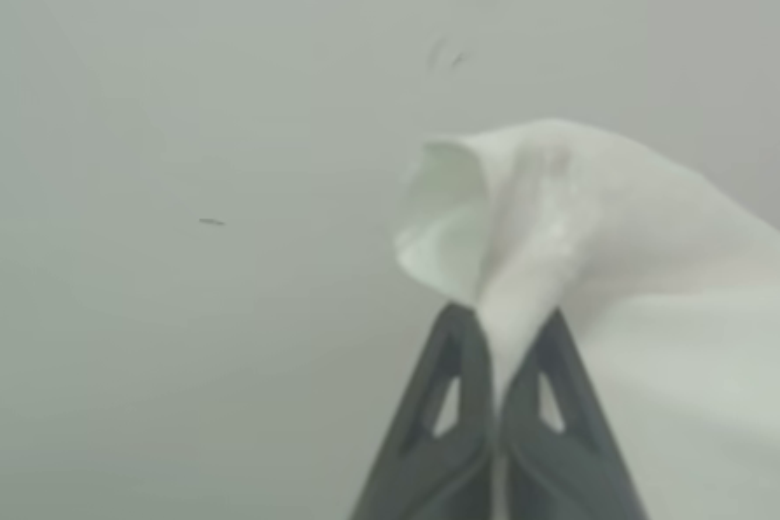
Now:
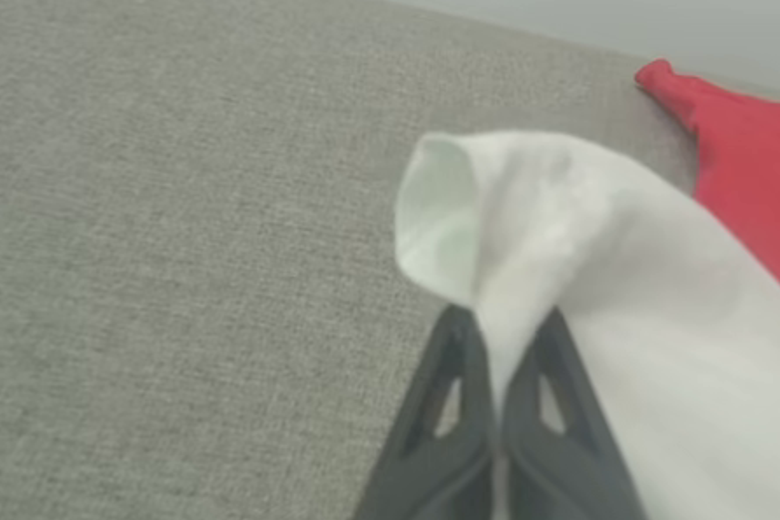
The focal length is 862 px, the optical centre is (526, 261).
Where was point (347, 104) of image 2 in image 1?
out of view
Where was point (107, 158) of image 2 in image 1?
out of view
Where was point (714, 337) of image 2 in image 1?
moved
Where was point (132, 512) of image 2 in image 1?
out of view
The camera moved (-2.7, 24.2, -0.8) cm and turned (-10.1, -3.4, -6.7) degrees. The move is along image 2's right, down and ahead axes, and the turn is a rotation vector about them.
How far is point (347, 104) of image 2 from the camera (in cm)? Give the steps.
In image 1: out of view, so can't triangulate
Depth by eye ≈ 29.7 cm
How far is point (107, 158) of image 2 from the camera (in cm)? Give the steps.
In image 1: out of view, so can't triangulate
Depth by eye ≈ 24.1 cm
